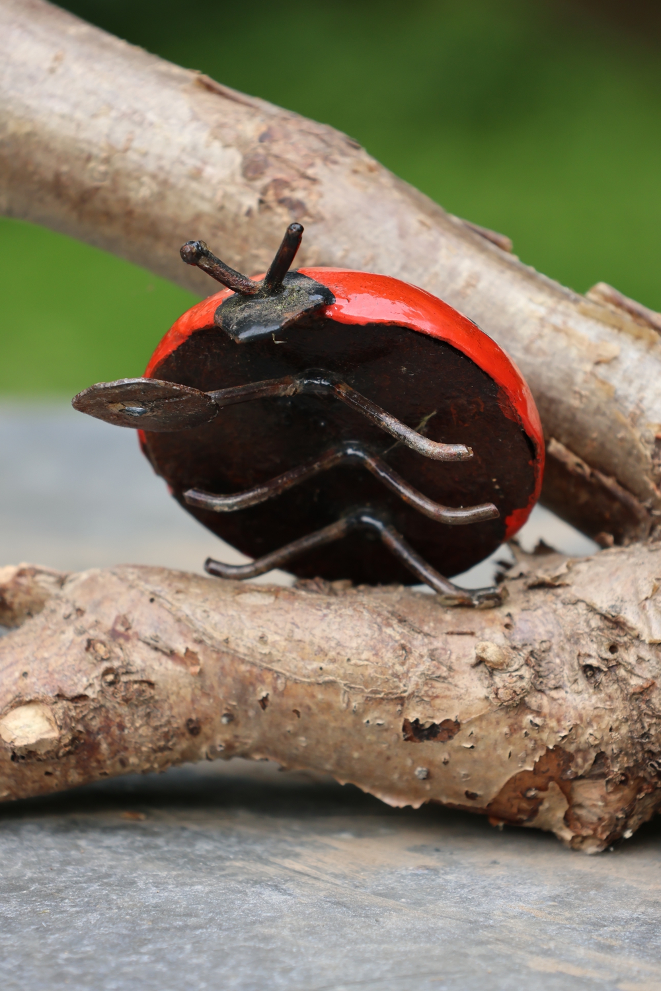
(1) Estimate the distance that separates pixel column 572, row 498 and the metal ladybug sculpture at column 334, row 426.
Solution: About 3.5 inches
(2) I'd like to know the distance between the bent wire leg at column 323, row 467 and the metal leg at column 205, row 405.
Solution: About 1.3 inches
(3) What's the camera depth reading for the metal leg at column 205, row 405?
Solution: About 9.8 inches
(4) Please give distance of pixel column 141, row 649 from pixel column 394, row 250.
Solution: About 4.6 inches
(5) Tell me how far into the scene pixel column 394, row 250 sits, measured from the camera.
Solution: About 12.9 inches
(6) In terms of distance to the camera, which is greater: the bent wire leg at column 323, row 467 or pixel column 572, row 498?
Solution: Pixel column 572, row 498
